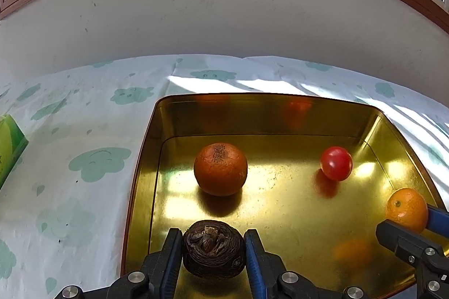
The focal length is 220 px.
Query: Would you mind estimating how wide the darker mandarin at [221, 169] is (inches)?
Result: about 1.6 inches
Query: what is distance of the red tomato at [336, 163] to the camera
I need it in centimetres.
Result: about 17.0 centimetres
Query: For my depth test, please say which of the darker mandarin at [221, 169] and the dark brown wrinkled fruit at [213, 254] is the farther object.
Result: the darker mandarin
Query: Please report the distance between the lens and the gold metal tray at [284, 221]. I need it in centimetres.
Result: about 16.3 centimetres
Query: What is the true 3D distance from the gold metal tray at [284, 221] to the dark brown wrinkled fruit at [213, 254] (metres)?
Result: about 0.079 metres
